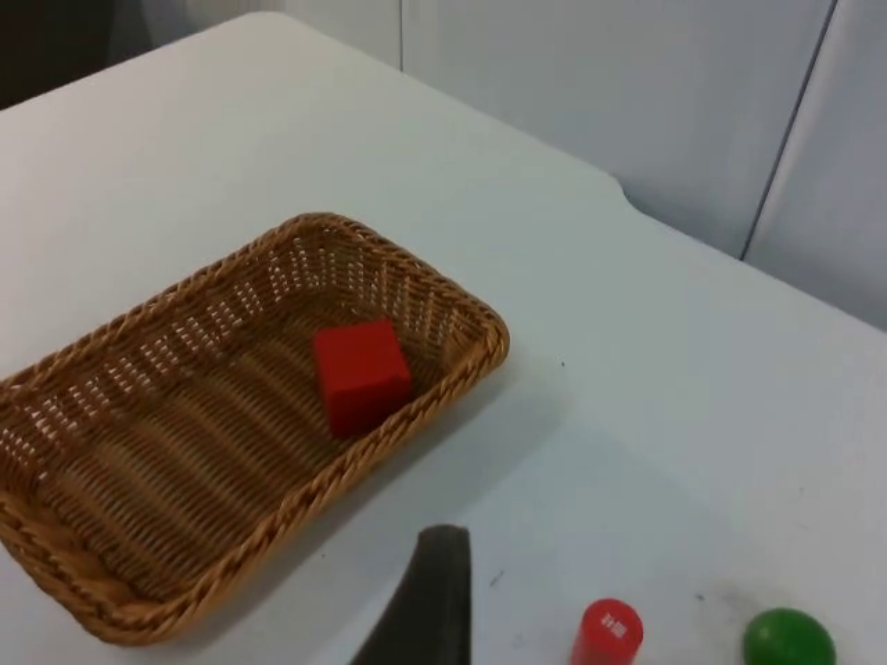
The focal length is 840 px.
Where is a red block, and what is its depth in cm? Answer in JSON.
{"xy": [362, 366], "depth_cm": 50.6}
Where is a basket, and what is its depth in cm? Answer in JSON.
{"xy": [168, 446], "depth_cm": 52.6}
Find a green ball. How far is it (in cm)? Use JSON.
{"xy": [783, 636], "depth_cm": 42.6}
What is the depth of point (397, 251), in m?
0.58
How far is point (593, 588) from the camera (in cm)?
48.2
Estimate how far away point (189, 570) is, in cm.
46.9
